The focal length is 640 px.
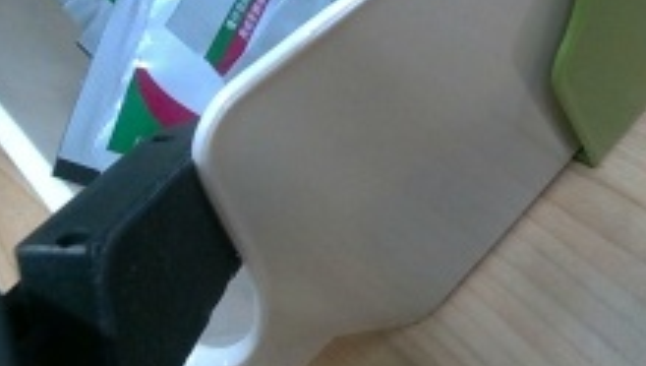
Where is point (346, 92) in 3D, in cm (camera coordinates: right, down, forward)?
(0.3, -1.2, 8.4)

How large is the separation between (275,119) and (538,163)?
10.9 centimetres

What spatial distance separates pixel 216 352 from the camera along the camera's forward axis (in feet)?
0.355

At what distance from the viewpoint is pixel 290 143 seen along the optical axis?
8.3 cm

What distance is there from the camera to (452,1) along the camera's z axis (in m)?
0.087

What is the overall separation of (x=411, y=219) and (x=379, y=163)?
0.029m

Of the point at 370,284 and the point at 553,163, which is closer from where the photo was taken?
the point at 370,284

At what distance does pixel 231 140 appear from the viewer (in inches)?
3.03

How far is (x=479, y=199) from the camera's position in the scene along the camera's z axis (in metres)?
0.152

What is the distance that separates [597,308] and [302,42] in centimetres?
12.9

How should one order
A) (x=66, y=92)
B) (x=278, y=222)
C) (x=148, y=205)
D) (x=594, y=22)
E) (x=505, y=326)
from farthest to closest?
(x=66, y=92)
(x=505, y=326)
(x=594, y=22)
(x=278, y=222)
(x=148, y=205)

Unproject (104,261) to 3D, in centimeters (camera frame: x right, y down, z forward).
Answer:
(-2.0, 0.7, 6.5)

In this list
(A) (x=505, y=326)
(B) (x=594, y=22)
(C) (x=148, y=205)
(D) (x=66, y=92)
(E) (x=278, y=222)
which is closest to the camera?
(C) (x=148, y=205)

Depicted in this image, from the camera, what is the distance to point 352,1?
0.076 metres

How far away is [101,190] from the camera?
7.4 centimetres

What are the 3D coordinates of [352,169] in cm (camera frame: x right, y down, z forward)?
(0.5, -0.2, 9.5)

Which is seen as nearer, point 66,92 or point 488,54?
point 488,54

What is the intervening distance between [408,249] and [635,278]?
77 millimetres

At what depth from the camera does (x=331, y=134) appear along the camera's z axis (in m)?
0.087

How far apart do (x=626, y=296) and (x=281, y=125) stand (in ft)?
0.421

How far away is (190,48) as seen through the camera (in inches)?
6.49

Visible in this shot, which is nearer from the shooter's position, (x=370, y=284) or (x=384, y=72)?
(x=384, y=72)

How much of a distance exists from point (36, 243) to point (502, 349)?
131mm
